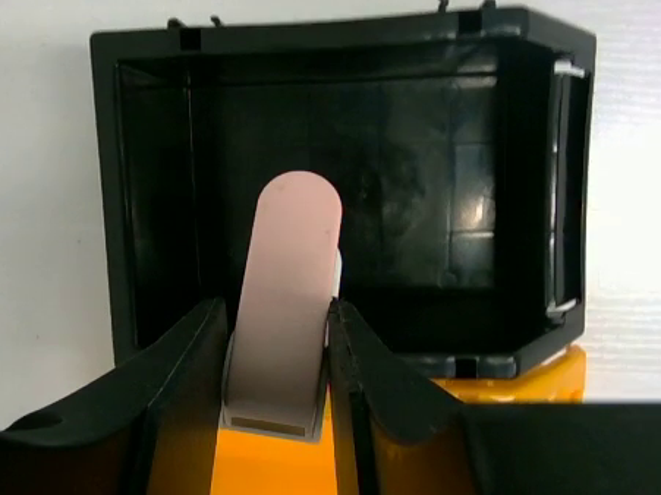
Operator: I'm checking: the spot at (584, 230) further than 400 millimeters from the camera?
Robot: no
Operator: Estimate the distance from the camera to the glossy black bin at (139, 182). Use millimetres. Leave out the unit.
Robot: 200
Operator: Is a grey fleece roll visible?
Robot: no
